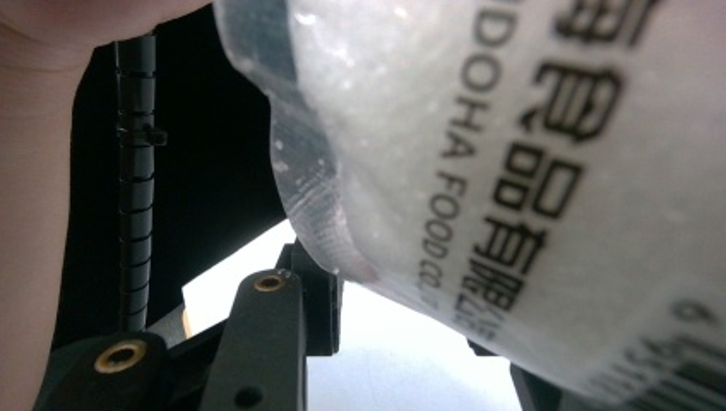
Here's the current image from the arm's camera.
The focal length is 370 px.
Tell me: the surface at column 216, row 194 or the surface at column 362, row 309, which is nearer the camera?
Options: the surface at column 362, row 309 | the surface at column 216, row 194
the surface at column 362, row 309
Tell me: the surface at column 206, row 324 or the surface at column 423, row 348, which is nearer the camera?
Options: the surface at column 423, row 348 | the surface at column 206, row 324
the surface at column 423, row 348
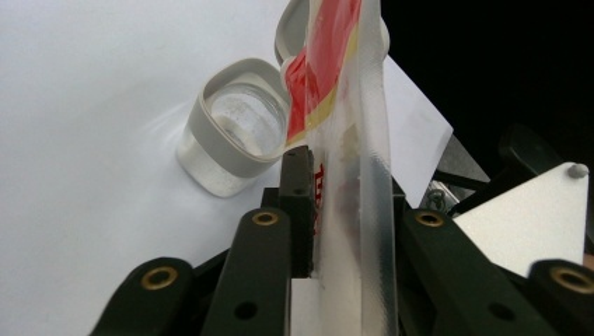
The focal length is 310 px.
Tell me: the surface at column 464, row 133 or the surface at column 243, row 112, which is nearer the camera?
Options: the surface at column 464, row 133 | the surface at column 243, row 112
the surface at column 243, row 112
